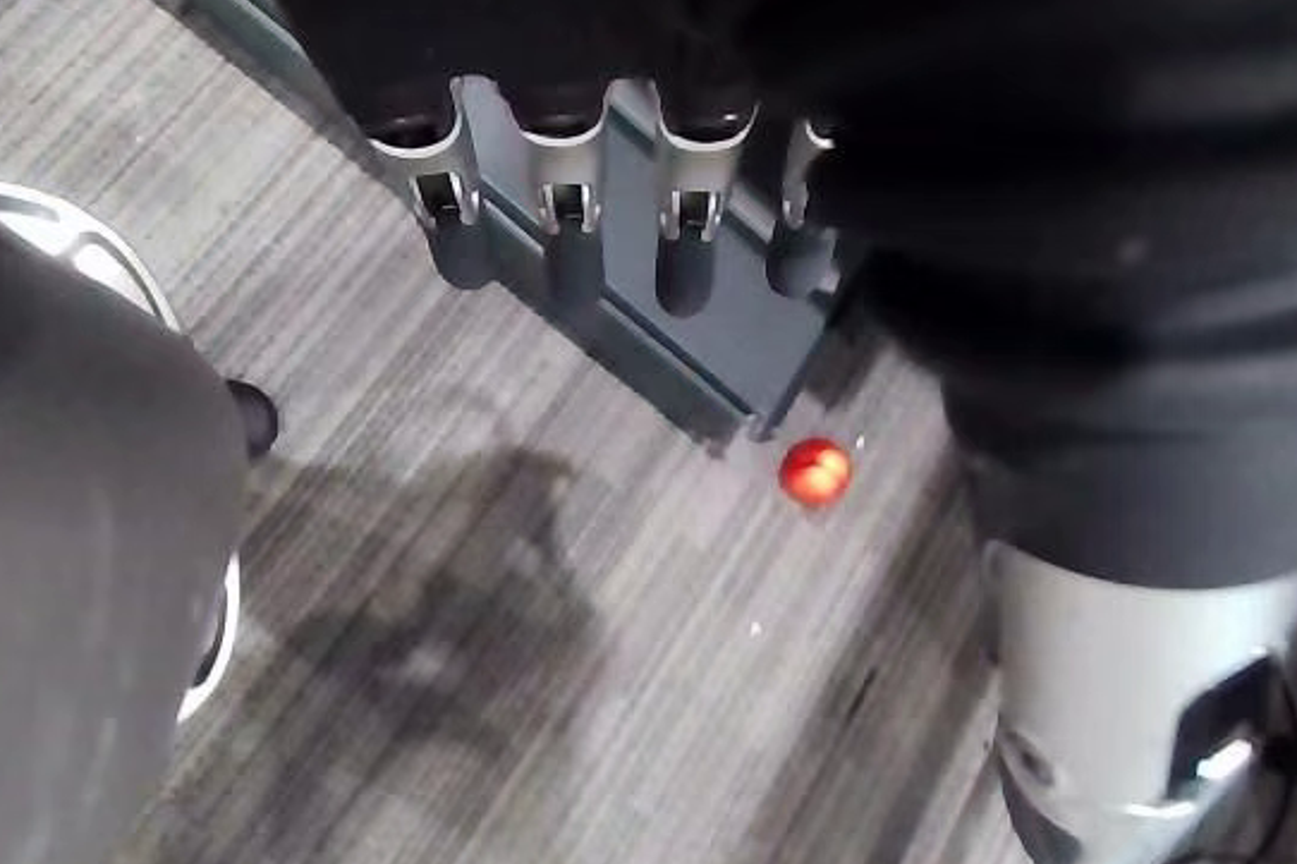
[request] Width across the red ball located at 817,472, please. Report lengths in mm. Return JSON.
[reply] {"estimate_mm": 63}
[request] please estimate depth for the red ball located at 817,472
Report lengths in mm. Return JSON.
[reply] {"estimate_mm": 642}
